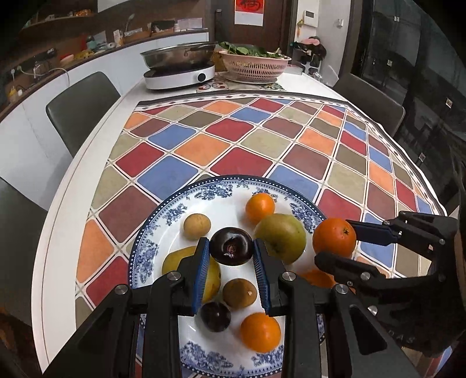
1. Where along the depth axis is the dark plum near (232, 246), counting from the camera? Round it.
The dark plum near (232, 246) is at a depth of 11 cm.
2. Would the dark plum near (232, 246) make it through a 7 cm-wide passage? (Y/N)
Y
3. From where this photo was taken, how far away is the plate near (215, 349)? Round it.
Relative to the camera, the plate near (215, 349) sits at a depth of 11 cm.
